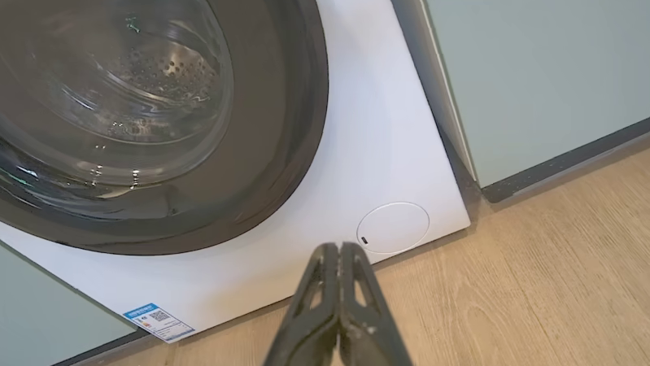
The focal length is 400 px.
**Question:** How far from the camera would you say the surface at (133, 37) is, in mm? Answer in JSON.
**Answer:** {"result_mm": 432}

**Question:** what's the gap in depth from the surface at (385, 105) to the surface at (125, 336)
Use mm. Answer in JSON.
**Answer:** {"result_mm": 285}

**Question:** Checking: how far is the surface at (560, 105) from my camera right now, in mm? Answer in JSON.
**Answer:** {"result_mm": 527}

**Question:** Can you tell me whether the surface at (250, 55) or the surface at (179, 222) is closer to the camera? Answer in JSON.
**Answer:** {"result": "surface at (250, 55)"}

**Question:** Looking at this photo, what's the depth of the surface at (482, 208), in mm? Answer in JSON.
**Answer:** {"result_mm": 683}

